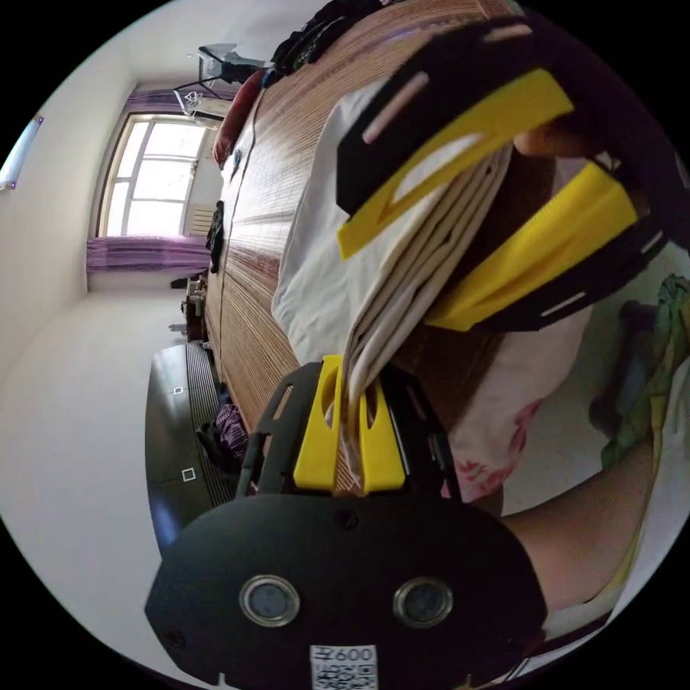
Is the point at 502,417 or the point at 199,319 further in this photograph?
the point at 199,319

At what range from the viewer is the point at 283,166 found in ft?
1.59

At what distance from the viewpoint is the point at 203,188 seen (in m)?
2.95

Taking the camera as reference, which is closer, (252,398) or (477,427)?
(477,427)

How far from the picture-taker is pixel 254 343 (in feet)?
2.23

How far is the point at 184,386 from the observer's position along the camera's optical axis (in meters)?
1.61

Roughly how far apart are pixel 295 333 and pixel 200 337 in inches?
100.87

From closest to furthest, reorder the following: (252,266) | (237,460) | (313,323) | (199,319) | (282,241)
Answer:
(313,323) < (282,241) < (252,266) < (237,460) < (199,319)

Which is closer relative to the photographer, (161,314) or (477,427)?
(477,427)

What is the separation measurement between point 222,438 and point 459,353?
1110 mm

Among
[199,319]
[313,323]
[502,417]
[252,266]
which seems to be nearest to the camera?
[502,417]

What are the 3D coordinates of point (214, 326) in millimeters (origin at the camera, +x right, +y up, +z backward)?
(-959, 141, -1440)

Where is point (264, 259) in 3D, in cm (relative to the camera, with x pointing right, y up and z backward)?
(-23.2, 24.8, -58.3)

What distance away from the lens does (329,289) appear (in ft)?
0.94

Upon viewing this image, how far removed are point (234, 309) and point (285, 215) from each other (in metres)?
0.55

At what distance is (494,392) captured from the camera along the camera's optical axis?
18.0 centimetres

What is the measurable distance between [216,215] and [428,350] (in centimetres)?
197.4

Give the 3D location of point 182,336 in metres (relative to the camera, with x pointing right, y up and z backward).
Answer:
(-2.109, 0.127, -2.369)

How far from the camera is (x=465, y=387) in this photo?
19.8cm

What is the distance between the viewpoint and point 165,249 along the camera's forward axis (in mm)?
3092

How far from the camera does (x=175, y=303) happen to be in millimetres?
3135

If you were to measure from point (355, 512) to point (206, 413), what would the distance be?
6.072ft

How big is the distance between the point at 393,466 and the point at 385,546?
2.9cm
